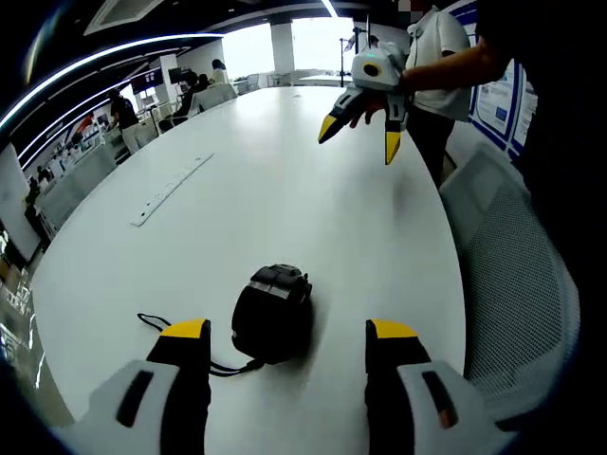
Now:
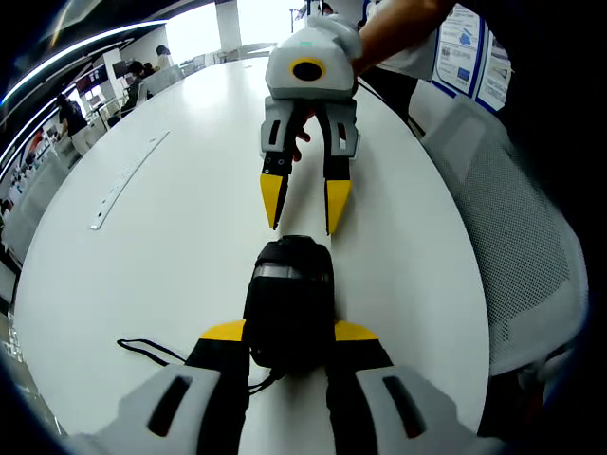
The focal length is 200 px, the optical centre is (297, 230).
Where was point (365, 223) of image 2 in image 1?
[363, 261]
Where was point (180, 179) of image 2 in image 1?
[220, 198]
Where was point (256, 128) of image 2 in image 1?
[292, 162]
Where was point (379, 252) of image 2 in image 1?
[368, 288]
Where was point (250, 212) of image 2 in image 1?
[270, 238]
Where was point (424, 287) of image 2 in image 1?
hidden
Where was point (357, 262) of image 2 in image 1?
[346, 293]
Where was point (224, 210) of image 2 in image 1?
[250, 232]
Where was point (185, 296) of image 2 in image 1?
[204, 291]
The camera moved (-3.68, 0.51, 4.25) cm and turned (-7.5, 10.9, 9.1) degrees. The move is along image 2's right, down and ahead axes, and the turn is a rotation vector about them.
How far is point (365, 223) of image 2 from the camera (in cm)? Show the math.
Match in image 1: (363, 261)
Lens distortion: small
With the camera's turn undone = (363, 261) rotated by (7.5, -10.9, -9.1) degrees = (324, 227)
Parallax in x = 324 − 365 = -41 px
Pixels from centre = 324 − 297 = 27 px
Depth = (focal length × move right − pixels from centre × move ahead) ÷ parallax = (200 × (-3.68) − 27 × 4.25) ÷ (-41) = (-736 − 114.75) ÷ (-41) = -850.75 ÷ (-41) = 20.8 cm
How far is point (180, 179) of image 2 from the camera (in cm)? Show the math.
Match in image 1: (220, 198)
Lens distortion: too large to triangulate
Estimated depth ≈ 26.4 cm
